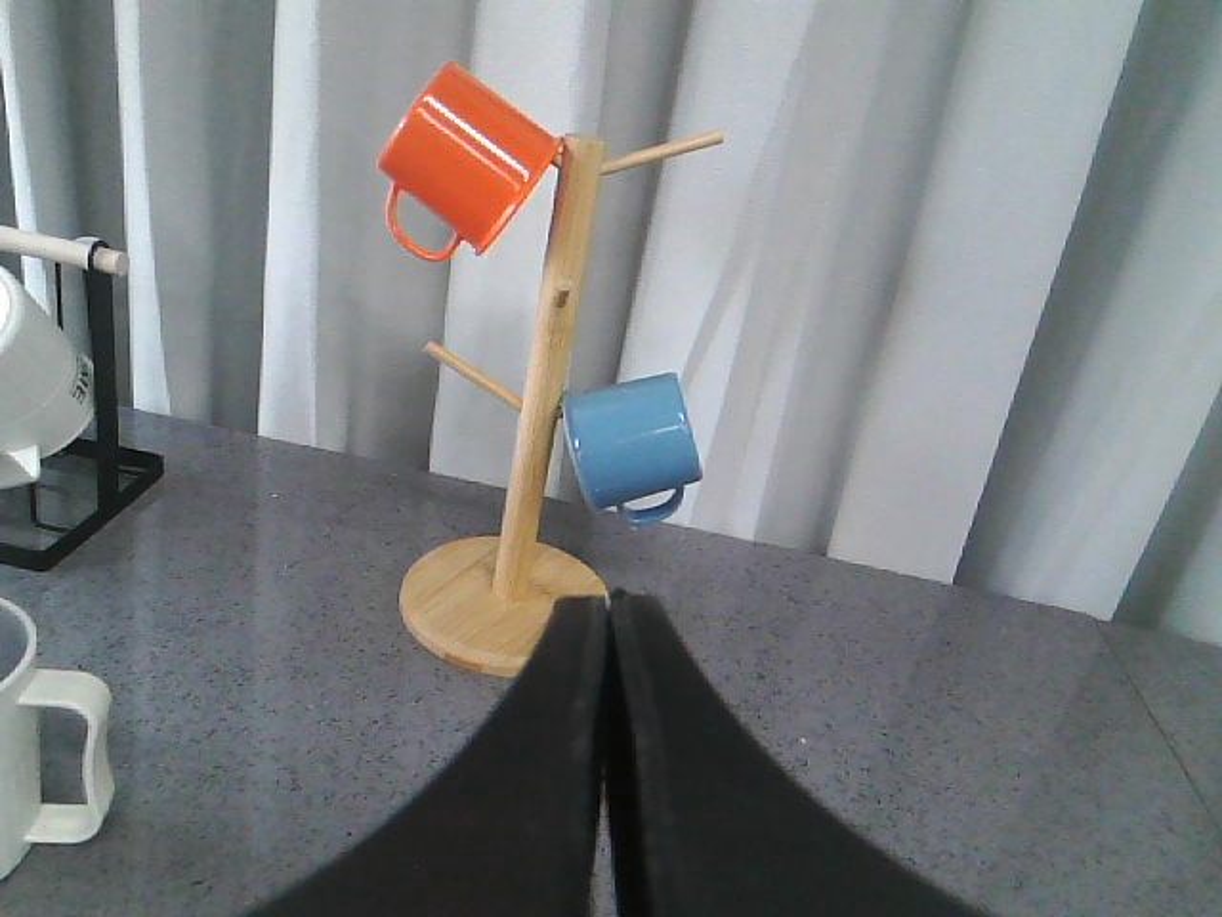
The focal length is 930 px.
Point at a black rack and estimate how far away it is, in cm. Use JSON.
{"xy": [117, 472], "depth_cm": 60.4}
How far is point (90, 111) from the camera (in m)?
0.672
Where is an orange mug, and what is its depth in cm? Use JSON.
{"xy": [464, 151], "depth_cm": 45.1}
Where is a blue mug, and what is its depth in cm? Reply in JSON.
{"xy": [631, 438], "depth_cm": 51.0}
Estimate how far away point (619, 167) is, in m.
0.472
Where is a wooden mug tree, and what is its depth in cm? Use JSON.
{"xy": [478, 597], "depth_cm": 56.4}
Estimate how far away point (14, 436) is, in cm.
49.9
